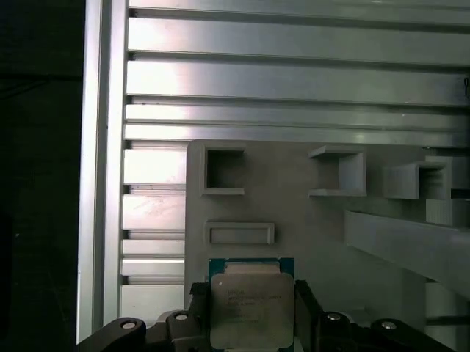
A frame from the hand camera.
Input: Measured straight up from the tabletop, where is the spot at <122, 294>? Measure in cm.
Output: 0.0
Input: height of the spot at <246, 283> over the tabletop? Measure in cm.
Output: 11.3
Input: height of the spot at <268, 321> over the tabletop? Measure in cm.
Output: 11.4
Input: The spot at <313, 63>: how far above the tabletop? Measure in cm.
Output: 0.0
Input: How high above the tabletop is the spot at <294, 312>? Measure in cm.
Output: 11.4
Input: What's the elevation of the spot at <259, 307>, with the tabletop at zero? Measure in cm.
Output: 11.4
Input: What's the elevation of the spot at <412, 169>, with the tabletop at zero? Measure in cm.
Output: 4.3
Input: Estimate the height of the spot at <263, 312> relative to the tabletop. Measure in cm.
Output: 11.4
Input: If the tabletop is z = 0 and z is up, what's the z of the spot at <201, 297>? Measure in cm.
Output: 12.2
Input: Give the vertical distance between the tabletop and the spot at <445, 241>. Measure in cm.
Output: 12.8
